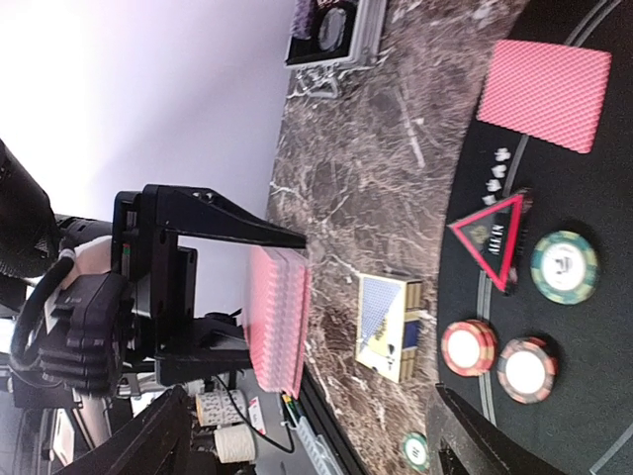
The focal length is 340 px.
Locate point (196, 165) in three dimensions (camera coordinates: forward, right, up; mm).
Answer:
(608, -210, 136)

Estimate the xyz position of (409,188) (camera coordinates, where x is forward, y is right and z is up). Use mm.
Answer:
(289, 91, 44)

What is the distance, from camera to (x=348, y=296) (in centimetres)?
37.7

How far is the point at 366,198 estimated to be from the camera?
349 mm

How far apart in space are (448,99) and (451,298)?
15.7 cm

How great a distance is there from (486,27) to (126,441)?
0.304 meters

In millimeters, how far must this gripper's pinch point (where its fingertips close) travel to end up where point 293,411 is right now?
484

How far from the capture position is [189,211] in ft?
0.516

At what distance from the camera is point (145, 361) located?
0.569ft

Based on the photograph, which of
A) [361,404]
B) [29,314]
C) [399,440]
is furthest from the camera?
[361,404]

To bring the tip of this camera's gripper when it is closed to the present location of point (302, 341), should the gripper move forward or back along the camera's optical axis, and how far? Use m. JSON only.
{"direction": "forward", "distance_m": 0.048}

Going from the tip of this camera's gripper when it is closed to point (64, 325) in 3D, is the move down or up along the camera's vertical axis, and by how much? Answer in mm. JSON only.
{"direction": "up", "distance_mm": 24}

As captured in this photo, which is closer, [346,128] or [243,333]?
[243,333]

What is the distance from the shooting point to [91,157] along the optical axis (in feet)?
1.710

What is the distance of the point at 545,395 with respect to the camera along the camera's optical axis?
15.1 centimetres

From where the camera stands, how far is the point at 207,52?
52.3 cm

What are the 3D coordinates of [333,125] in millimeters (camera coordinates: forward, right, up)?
(409, 33, 142)

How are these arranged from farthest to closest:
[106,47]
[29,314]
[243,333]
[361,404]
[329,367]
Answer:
[106,47]
[329,367]
[361,404]
[243,333]
[29,314]

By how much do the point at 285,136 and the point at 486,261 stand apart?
43.1cm

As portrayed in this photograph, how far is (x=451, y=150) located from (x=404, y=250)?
99 mm

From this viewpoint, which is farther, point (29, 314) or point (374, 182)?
point (374, 182)

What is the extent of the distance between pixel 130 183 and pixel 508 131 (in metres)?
0.602

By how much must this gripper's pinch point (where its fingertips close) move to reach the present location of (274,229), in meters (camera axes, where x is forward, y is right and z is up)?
(0.081, -0.017, 0.057)

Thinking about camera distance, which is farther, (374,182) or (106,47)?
(106,47)

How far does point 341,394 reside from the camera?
38.5 centimetres

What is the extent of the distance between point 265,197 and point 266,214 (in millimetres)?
66

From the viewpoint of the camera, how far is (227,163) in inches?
24.80
